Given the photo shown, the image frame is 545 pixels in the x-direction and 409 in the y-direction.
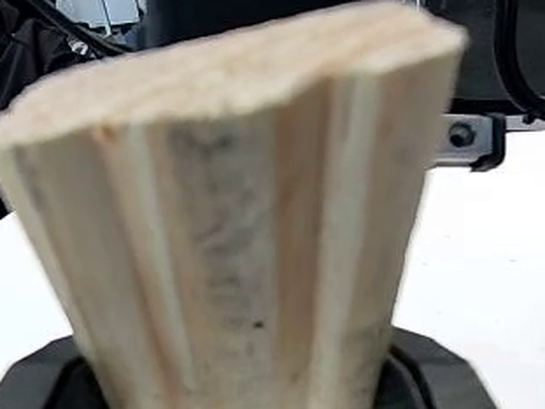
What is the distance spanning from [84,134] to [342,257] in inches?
1.25

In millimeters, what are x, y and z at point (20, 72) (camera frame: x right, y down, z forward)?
(-525, -270, 1119)

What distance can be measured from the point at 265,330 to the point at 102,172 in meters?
0.03

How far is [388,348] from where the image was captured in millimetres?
78

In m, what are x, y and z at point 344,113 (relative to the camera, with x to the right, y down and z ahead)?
(0.007, -0.009, 0.057)

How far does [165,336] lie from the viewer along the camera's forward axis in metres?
0.07

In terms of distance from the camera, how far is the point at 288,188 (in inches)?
2.29

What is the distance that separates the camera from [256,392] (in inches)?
2.81

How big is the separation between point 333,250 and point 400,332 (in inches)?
1.10

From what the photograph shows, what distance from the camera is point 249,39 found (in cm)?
6.4

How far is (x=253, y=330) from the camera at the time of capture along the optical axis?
2.57 inches

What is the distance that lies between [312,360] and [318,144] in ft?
0.10

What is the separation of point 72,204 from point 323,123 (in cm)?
2.8

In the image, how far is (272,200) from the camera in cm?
5.8

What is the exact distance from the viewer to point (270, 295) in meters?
0.06

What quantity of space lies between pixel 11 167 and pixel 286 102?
3.0 cm

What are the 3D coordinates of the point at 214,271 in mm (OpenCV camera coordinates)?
(-7, 8, 61)

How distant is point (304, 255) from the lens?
0.203 ft
